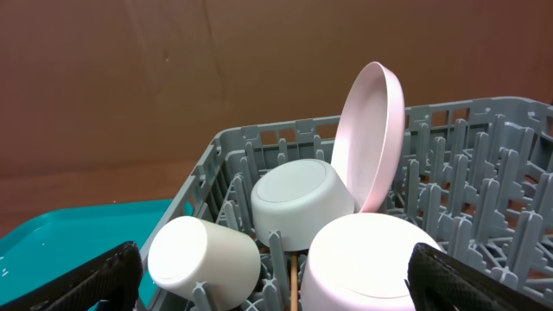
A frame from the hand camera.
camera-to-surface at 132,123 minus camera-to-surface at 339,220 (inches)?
The surface at 132,123 is 15.3 inches farther back.

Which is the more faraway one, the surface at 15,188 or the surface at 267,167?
The surface at 15,188, I'd say.

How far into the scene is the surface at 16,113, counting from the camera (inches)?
It's about 24.9 inches away.

